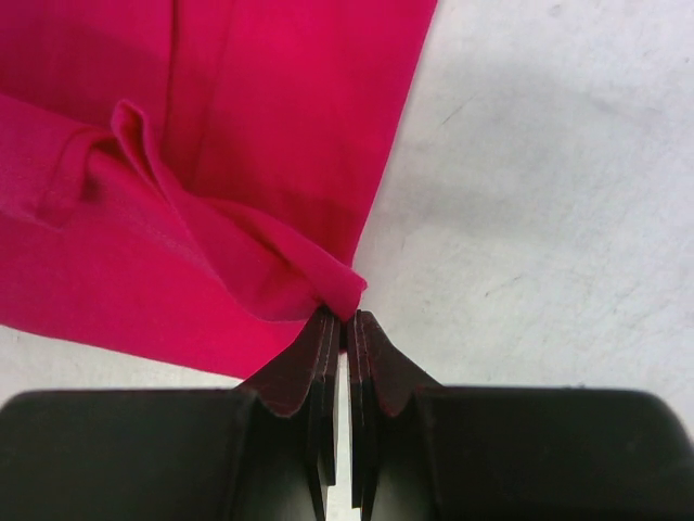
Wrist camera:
Which is at a greater distance from the camera, the point at <347, 37> or the point at <427, 268>?
=> point at <427, 268>
What's the distance from my viewpoint to the point at <158, 214> (inches)? Number only.
=> 6.1
Along the viewing direction, how far away is the point at <618, 34> (inches)? Number only.
=> 7.5
So how far away from us is the point at <143, 317> in this picture (inches)? Number only.
=> 9.0
Which has more distance from the camera: the point at <72, 94> or the point at <71, 357>?
=> point at <71, 357>
